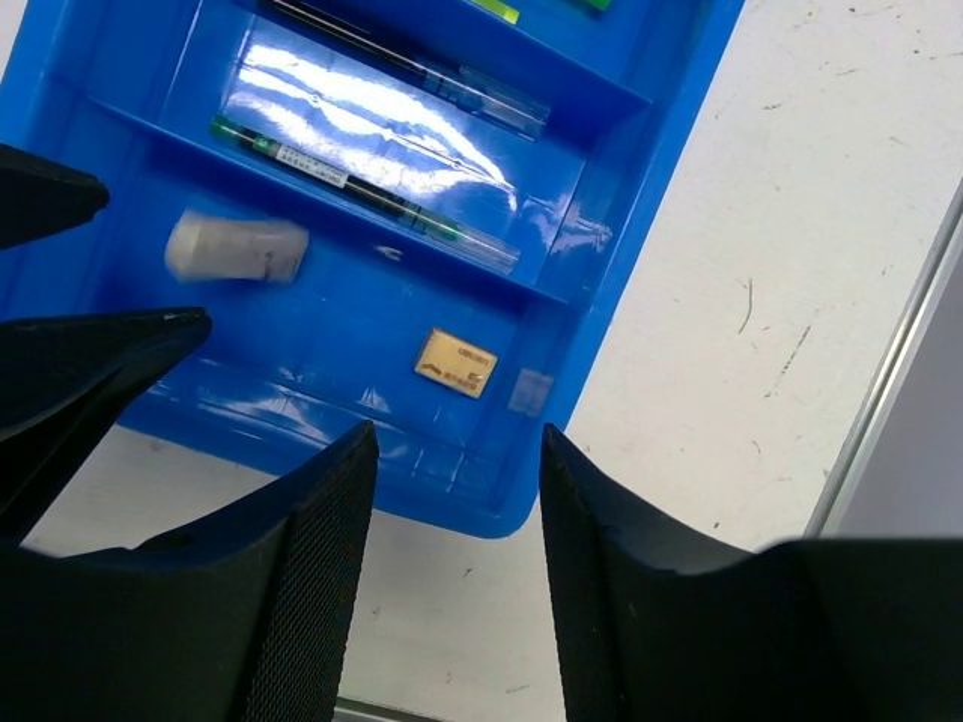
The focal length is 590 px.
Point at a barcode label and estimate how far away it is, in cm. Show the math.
Location: (289, 157)
Opposite edges: (277, 151), (346, 182)
Span in the image = √((346 - 277)² + (182 - 151)²) = 76 px
True span ≈ 3.1 cm
Depth = focal length · true span / span in the image = 590 · 3.1 / 76 = 24.1 cm
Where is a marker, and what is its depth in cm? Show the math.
Location: (470, 241)
Opposite edges: (210, 125), (515, 262)
Span in the image = √((515 - 210)² + (262 - 125)²) = 334 px
True span ≈ 14.2 cm
Depth = focal length · true span / span in the image = 590 · 14.2 / 334 = 25.1 cm
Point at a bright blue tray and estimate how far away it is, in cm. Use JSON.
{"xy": [115, 86], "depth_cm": 20.3}
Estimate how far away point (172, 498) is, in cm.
27.3
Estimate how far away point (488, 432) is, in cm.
26.8
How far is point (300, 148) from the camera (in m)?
0.256
